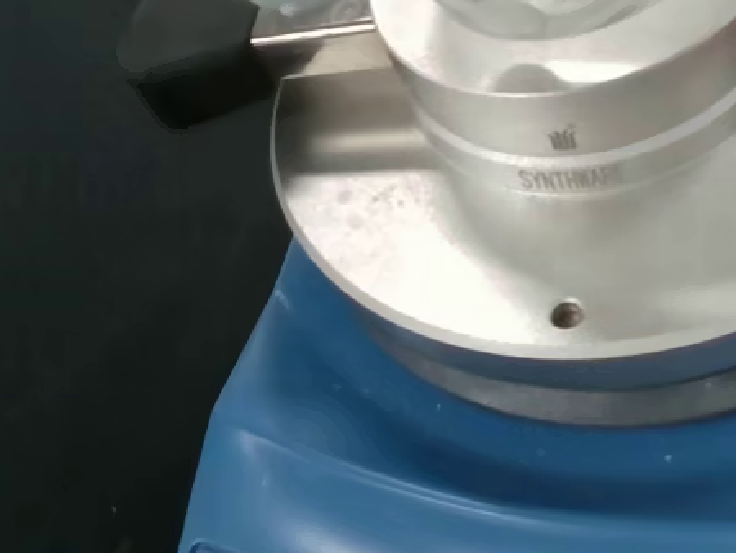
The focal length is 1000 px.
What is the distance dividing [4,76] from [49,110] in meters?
0.042

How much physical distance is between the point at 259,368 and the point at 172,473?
8.3 centimetres

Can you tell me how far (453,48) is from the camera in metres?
0.175

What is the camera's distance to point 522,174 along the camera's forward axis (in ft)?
0.595

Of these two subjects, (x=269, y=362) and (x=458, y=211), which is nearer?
(x=458, y=211)

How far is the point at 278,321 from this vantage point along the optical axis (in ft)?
0.768

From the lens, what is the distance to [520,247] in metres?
0.181

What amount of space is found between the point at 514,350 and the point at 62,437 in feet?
0.624

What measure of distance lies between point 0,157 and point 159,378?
14.6 cm

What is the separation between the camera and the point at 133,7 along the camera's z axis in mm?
435

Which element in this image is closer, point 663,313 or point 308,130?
point 663,313

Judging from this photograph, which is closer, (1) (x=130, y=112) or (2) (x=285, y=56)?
(2) (x=285, y=56)

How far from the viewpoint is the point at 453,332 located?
0.177m

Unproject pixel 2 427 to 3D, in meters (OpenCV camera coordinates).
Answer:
(-0.115, 0.048, 0.326)

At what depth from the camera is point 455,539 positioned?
189mm

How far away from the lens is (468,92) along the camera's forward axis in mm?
169

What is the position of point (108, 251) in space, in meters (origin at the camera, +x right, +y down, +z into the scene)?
(-0.091, -0.009, 0.354)

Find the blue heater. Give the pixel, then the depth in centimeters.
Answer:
(529, 493), 18.8 centimeters
